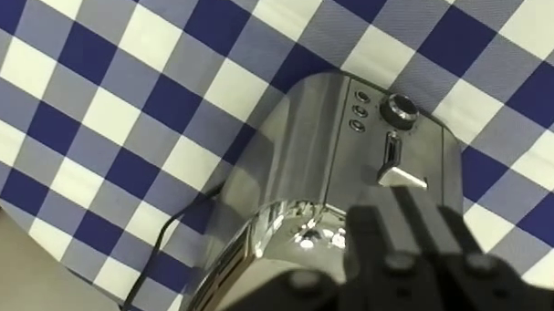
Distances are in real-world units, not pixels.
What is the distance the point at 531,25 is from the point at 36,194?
0.47 m

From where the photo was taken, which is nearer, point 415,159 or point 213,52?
point 415,159

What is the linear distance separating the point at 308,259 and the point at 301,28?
19.6cm

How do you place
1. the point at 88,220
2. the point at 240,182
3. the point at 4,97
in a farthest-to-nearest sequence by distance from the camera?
the point at 88,220, the point at 4,97, the point at 240,182

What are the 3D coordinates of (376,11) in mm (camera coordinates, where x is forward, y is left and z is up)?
(498, -74, 107)

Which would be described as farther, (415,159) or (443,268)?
(415,159)

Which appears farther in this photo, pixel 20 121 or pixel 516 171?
pixel 20 121

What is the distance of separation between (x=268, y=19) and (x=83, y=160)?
0.746ft

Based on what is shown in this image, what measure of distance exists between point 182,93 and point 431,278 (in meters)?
0.46

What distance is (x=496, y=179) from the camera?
1.812ft

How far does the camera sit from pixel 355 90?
49.3cm

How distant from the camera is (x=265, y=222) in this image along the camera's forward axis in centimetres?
40.7

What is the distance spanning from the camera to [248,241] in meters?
0.41

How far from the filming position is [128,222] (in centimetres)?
64.6

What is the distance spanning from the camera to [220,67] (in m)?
0.54

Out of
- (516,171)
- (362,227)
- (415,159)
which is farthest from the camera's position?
(516,171)

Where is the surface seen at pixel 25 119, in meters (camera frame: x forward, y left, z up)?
(0.604, 0.228, 0.032)

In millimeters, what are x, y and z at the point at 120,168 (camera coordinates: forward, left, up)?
(613, 143, -12)

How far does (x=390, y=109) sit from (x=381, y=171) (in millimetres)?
85

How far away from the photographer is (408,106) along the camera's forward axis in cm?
48.4

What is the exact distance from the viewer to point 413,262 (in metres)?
0.13

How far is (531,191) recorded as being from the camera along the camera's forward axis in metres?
0.55

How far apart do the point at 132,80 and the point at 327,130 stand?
0.20 meters
